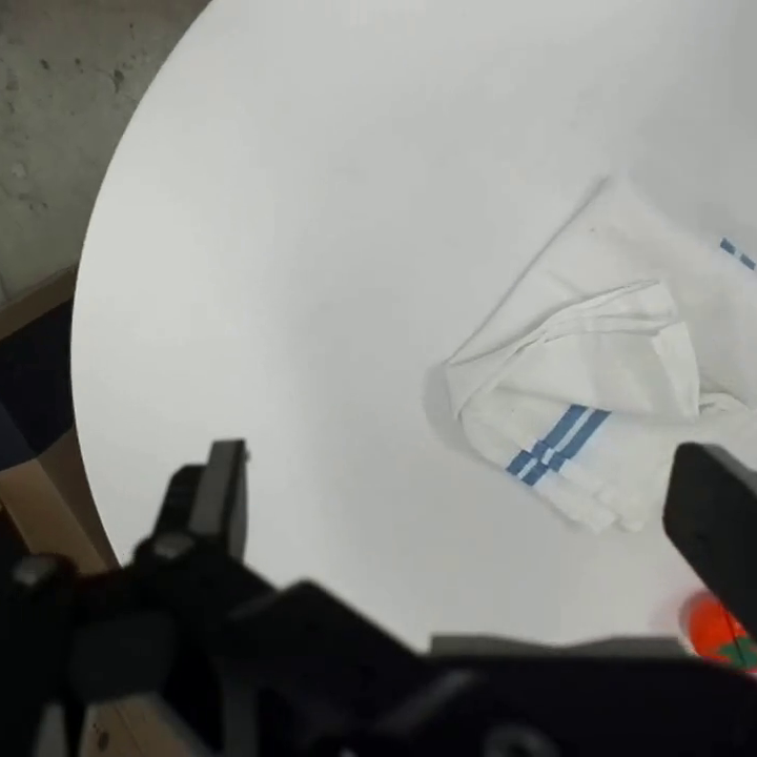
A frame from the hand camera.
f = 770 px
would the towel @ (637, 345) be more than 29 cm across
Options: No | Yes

No

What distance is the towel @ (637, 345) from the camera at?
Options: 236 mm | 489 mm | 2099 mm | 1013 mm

489 mm

